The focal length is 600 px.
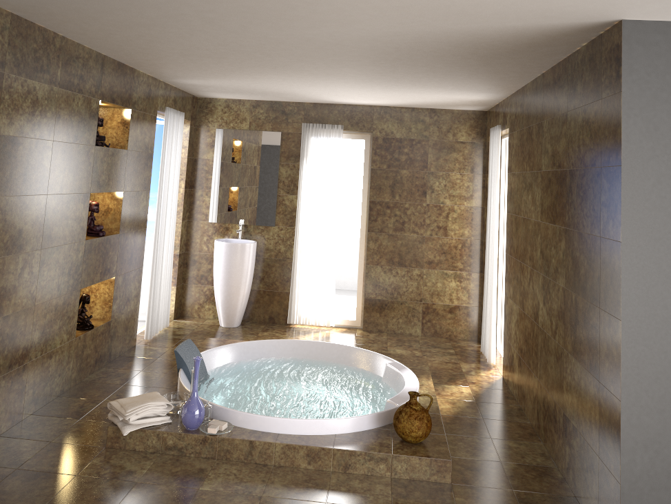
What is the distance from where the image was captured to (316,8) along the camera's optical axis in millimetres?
2836

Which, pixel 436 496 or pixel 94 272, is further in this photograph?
pixel 94 272

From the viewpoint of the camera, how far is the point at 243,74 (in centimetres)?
496

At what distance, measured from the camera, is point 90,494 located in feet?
11.0

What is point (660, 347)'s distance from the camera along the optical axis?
9.56 feet

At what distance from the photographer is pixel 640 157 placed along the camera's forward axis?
9.24 ft

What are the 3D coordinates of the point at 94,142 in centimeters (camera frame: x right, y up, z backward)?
(-185, 82, -447)

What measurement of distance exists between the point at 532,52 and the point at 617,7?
3.29 feet

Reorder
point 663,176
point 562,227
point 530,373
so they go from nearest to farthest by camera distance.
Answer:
point 663,176 → point 562,227 → point 530,373

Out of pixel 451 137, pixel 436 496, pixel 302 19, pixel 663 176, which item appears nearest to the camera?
pixel 663 176

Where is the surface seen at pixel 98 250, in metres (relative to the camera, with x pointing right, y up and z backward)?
(-1.88, 0.02, -4.82)

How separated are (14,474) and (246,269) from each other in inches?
131

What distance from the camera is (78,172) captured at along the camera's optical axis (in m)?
4.32

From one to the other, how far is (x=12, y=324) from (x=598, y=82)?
3714 millimetres

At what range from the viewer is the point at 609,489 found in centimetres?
314

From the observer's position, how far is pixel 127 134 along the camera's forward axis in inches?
199

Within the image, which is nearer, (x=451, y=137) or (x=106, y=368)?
(x=106, y=368)

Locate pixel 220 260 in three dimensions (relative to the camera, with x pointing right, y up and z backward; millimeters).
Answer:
(-1230, -84, -6533)

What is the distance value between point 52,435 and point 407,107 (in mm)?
4544

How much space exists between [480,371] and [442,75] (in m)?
2.75

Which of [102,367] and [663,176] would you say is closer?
[663,176]

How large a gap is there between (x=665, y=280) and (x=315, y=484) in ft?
6.87

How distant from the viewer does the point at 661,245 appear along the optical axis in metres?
2.86
